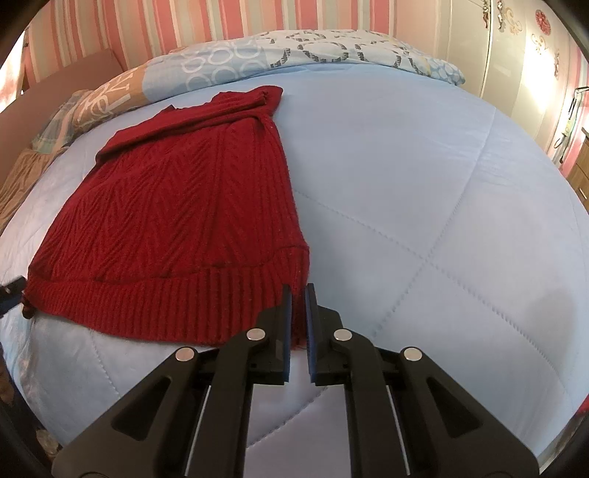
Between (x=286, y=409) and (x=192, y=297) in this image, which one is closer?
(x=286, y=409)

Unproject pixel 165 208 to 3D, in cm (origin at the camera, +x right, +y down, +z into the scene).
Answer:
(-13.3, -2.8, 20.6)

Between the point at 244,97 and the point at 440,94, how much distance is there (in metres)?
0.548

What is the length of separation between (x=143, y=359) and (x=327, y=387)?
0.420 ft

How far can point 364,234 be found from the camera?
0.174m

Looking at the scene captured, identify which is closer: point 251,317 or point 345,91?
point 251,317

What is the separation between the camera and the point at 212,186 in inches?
8.66

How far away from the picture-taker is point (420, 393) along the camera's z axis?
0.047 metres

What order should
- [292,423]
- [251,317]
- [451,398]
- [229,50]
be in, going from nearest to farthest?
1. [451,398]
2. [292,423]
3. [251,317]
4. [229,50]

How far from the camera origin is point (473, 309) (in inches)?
4.75

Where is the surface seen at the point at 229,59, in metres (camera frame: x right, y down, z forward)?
(-0.220, -0.592, 0.573)

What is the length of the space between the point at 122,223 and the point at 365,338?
0.254 meters

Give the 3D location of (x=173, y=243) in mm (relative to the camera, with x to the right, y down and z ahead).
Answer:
(-105, 7, 176)

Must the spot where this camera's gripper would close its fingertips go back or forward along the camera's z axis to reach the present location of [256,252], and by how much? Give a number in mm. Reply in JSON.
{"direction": "forward", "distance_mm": 33}

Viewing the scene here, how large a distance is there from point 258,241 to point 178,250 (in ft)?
0.227

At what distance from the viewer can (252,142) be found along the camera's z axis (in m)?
0.271

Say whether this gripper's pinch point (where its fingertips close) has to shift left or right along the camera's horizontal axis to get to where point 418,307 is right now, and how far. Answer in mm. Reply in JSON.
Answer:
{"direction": "right", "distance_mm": 81}

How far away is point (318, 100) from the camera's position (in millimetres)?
397

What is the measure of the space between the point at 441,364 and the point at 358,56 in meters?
0.849

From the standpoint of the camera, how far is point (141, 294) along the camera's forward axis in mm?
145

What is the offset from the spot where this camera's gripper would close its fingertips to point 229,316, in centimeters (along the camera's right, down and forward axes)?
(-4.2, 1.5, 0.5)

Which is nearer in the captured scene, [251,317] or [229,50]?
[251,317]

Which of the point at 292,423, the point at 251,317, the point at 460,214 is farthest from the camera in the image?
the point at 460,214

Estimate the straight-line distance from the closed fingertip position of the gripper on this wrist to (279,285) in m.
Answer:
0.016

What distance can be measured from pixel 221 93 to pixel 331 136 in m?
0.350

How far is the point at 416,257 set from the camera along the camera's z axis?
154 mm

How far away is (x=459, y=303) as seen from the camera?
0.126m
